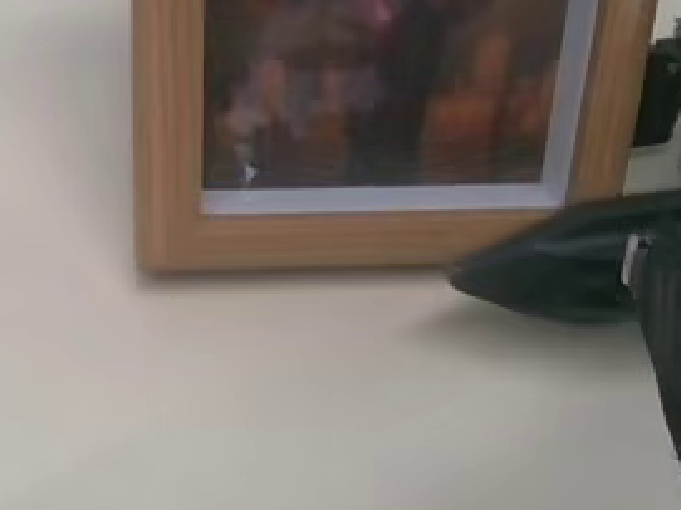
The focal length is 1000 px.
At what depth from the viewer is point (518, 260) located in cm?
22.5

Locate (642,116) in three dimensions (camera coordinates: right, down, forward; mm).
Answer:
(79, -37, 272)

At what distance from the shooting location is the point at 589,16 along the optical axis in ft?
0.750

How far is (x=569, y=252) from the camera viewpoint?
0.224 meters

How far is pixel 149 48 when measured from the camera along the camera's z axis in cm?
20.9

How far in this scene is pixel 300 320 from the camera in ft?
0.784

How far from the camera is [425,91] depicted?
233mm

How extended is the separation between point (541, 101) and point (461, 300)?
51 mm

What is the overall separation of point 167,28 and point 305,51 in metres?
0.032

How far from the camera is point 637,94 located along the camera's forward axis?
238 millimetres

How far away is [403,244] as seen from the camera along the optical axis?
0.798 ft

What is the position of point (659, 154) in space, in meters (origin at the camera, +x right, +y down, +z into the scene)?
(0.087, -0.028, 0.283)

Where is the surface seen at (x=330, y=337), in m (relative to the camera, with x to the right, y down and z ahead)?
(-0.003, 0.019, 0.236)

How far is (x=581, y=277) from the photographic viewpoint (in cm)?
22.4
